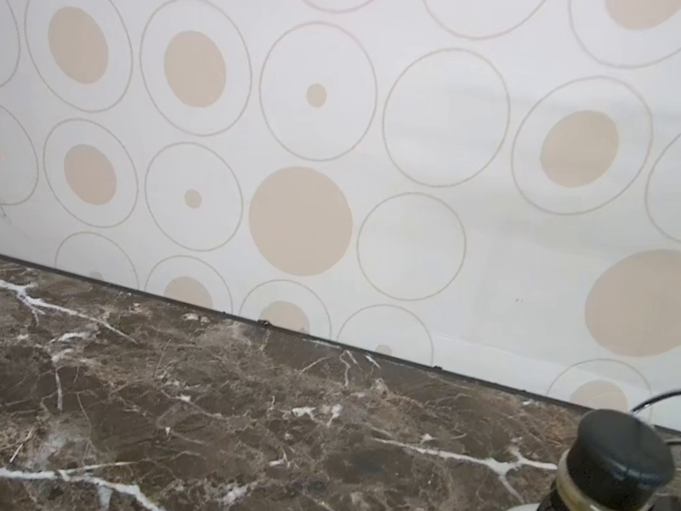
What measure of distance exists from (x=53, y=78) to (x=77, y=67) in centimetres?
2.8

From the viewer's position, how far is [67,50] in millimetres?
427

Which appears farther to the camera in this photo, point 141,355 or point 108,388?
point 141,355

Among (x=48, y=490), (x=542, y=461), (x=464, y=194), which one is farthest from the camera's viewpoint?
(x=464, y=194)

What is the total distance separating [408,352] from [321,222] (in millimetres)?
162

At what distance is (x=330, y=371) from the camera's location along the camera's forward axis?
421 millimetres

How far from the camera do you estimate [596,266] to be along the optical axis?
0.437m

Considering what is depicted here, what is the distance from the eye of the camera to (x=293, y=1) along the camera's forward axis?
390 mm

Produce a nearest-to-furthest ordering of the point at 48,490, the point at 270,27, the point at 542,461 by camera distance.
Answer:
the point at 48,490, the point at 542,461, the point at 270,27

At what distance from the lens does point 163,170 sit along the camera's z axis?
458 millimetres

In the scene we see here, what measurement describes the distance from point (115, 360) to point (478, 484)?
0.312 metres

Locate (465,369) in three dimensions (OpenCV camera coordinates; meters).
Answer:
(0.132, 0.115, 0.486)

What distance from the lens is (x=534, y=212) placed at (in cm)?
42.7

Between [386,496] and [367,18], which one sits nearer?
[386,496]

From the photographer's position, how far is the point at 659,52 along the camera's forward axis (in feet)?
1.219

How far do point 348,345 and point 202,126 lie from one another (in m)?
0.254

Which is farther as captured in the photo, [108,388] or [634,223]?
[634,223]

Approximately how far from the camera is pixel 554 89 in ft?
1.279

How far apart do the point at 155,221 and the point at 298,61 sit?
0.212 metres

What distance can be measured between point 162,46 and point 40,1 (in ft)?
0.379

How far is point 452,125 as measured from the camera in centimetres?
41.0

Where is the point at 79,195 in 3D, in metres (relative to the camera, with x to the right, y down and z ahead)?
(-0.279, -0.058, 0.480)

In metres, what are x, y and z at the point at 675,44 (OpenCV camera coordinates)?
(0.245, -0.141, 0.368)
